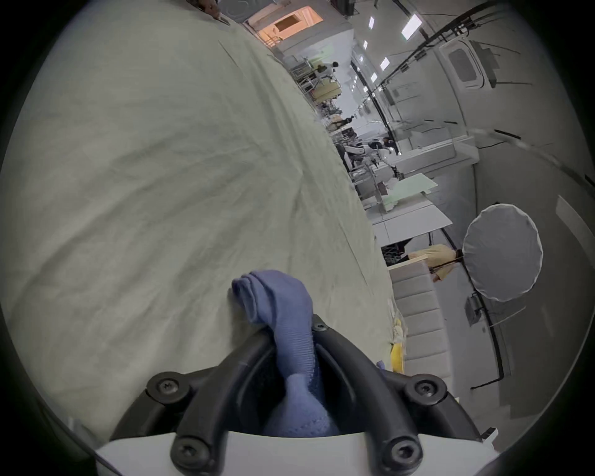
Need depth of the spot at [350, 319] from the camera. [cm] around 26.9 cm
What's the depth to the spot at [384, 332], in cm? around 54.5 cm
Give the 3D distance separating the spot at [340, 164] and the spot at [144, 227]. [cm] around 85.4 cm
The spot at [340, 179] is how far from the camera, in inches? around 23.4 in
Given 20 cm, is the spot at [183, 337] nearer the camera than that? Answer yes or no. yes
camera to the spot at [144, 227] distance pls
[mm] around 66 mm
